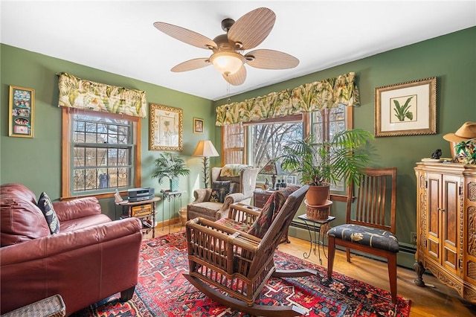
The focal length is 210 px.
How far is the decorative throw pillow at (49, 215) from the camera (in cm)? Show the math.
Opposite edges: (40, 194), (58, 232)
Actual span ≈ 38.2 cm
Span in pixels = sqrt((58 - 40)^2 + (232 - 194)^2) = 42 px
Depth = focal length * actual span / span in pixels = 210 * 38.2 / 42 = 191.0 cm
